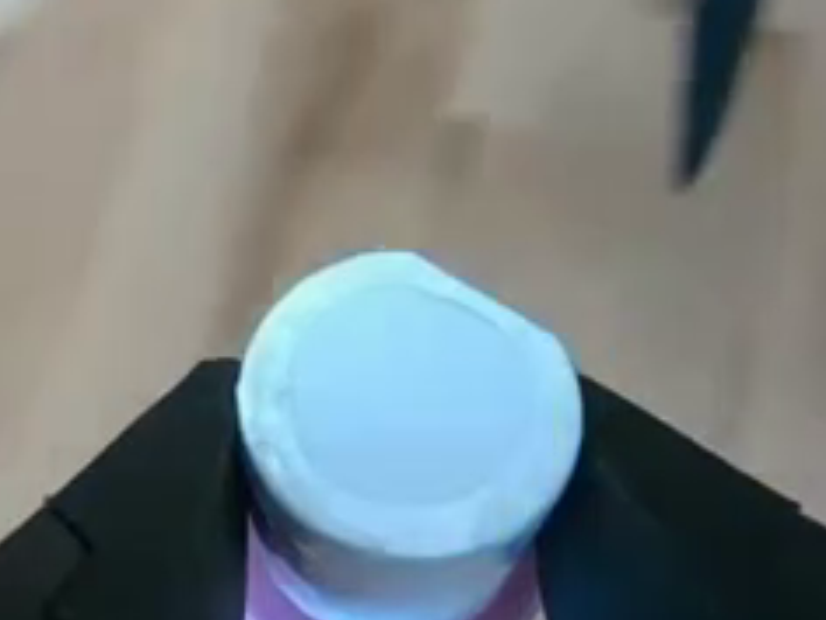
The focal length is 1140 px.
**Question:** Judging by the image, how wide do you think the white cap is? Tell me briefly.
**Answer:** It's about 27 mm across.

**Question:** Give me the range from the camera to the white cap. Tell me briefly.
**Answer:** Close to 89 mm.

